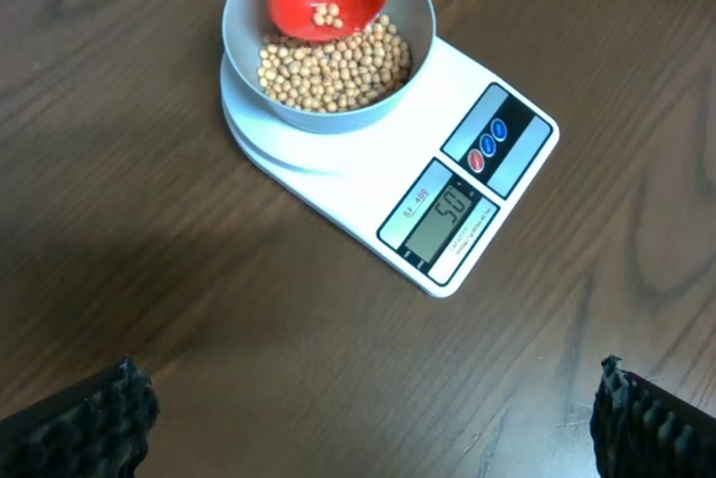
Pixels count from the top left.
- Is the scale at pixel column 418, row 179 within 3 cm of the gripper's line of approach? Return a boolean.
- false
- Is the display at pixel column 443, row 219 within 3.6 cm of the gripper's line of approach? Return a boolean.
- false
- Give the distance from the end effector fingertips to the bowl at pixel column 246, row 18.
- about 25.8 cm
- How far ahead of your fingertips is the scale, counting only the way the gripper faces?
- about 22.1 cm
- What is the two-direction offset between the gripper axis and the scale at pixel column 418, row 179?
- 2.7 cm to the right; 3.5 cm down
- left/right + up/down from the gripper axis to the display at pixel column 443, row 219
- 4.3 cm to the right; 5.7 cm down
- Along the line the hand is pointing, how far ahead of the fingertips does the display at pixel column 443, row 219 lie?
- about 20.7 cm
